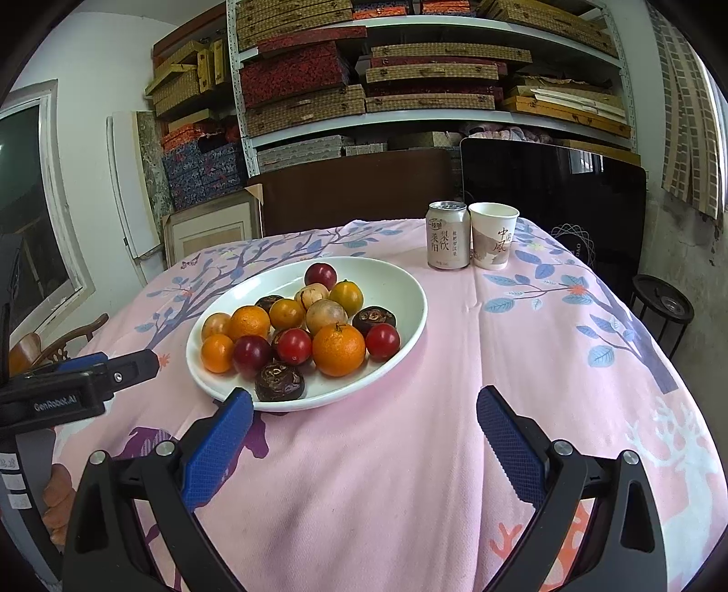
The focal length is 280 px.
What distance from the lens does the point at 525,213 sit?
36.66 inches

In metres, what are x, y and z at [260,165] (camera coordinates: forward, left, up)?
(1.120, 0.495, 0.676)

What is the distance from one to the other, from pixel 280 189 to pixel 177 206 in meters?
0.742

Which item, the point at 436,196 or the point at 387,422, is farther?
the point at 436,196

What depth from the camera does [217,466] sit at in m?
0.071

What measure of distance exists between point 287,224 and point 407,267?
3.027 feet

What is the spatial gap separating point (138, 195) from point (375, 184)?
1.254 meters

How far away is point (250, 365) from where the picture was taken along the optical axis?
222 millimetres

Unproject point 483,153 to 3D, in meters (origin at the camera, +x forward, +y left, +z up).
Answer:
(0.860, -0.438, 0.584)

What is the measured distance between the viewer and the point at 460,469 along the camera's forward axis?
15.4 centimetres

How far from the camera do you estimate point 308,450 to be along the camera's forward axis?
18.4cm

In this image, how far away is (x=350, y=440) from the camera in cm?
18.9

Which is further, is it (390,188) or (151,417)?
(390,188)

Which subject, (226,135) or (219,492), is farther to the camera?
(226,135)

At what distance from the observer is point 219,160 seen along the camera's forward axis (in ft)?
3.736

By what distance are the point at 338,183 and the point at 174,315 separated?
2.962 ft

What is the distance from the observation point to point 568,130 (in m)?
0.792

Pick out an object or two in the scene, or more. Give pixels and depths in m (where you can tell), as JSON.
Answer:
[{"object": "drink can", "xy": [448, 241], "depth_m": 0.361}, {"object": "paper cup", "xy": [493, 241], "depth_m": 0.341}, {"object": "black panel", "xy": [554, 200], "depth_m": 0.874}, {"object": "small round stool", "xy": [664, 305]}, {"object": "white oval plate", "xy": [401, 291], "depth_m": 0.310}]
